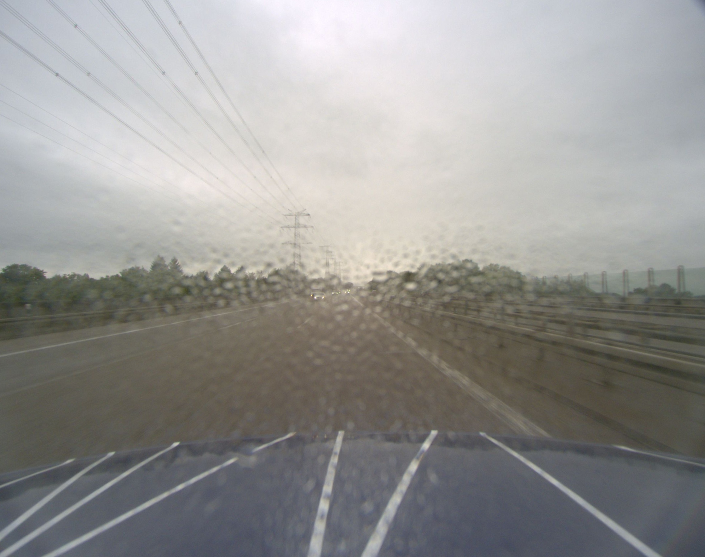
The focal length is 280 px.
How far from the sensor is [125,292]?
51495mm

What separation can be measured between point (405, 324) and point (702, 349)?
346 inches

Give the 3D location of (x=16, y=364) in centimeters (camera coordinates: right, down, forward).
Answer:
(-908, 231, 694)

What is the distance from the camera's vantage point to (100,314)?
15.3m

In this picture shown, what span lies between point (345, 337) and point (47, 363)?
8307mm

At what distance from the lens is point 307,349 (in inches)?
310

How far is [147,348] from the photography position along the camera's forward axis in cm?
855

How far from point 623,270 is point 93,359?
120 feet

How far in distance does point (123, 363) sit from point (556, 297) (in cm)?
4024

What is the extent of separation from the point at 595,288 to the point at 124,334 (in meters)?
38.9

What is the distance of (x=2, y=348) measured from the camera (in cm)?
905

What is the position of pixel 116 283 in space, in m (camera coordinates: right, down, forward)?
(-45.32, 0.94, 50.85)

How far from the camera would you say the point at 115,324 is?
15.6 meters

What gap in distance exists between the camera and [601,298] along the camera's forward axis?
27761 millimetres

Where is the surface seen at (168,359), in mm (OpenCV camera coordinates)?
(-4995, 2183, 7146)

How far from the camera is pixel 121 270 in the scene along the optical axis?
2115 inches

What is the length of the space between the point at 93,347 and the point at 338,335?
841 cm

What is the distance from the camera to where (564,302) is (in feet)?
106

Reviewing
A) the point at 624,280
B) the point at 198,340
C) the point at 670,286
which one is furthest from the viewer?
the point at 624,280

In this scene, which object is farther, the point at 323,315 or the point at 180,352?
the point at 323,315

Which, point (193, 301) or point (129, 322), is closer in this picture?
point (129, 322)

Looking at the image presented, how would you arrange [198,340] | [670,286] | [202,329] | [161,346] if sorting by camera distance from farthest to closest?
[670,286] → [202,329] → [198,340] → [161,346]

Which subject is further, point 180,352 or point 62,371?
point 180,352
